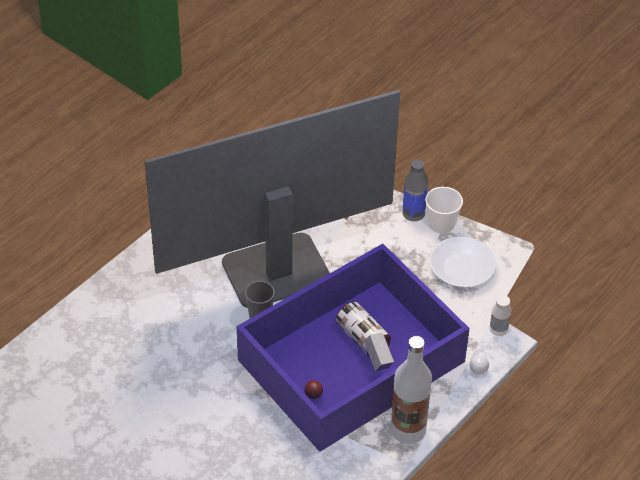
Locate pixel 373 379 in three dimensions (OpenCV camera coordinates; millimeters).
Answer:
(116, 303, 3568)

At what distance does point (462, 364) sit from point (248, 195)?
1.965 feet

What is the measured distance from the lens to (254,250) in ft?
12.46

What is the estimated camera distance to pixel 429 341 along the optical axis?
3640 mm

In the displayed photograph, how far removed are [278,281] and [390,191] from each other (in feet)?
1.07

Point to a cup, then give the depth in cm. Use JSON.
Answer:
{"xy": [259, 297], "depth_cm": 364.8}

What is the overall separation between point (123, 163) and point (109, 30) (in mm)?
453

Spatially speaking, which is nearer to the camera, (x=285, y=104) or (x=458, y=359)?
(x=458, y=359)

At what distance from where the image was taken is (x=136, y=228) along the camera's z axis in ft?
16.76

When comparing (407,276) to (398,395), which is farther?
(407,276)

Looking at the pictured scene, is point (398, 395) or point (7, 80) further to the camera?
point (7, 80)

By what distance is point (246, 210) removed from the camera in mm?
3571

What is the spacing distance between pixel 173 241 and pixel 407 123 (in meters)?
2.02

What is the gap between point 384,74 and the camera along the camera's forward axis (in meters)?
5.59

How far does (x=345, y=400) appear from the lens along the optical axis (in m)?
3.39

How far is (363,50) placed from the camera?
5666 millimetres

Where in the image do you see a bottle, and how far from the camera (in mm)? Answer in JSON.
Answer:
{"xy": [415, 192], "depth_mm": 3804}

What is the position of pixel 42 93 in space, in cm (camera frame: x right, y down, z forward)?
(-93.1, -49.1, 550.2)

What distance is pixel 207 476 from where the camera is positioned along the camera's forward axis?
133.94 inches
